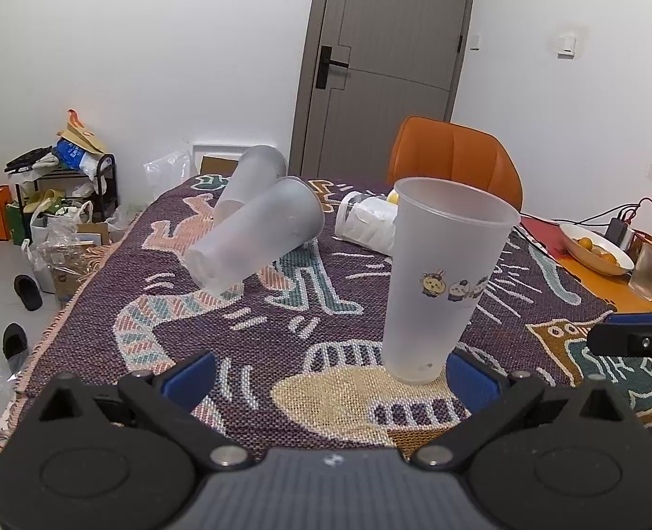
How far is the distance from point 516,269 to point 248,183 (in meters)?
0.407

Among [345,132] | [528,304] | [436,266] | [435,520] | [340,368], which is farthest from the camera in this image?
[345,132]

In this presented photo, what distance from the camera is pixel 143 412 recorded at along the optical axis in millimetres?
72

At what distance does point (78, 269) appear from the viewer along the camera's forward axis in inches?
40.88

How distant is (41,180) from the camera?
4.570 ft

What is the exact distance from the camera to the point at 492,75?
1.397m

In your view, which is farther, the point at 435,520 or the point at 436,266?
the point at 436,266

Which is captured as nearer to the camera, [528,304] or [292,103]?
[528,304]

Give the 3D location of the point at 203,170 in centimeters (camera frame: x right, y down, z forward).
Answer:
(-63.5, -48.9, 170.9)

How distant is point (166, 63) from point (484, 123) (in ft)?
5.329

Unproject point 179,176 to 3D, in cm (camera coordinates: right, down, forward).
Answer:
(-71.9, -43.7, 158.8)

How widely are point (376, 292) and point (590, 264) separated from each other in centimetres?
50.4

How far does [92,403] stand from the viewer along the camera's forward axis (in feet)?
0.227

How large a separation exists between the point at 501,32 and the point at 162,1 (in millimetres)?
1686

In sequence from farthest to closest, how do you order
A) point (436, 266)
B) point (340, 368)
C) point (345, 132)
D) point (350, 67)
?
point (345, 132) → point (350, 67) → point (340, 368) → point (436, 266)

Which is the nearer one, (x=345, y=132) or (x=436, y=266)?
(x=436, y=266)

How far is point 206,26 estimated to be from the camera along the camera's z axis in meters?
1.394

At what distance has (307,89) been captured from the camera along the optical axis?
1.635m

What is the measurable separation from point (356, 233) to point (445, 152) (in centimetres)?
69.4

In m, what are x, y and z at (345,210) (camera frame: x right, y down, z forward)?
(0.025, -0.069, 0.441)

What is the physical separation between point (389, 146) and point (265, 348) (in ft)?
5.834

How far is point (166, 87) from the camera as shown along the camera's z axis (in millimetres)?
1513

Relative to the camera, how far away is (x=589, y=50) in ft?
2.628
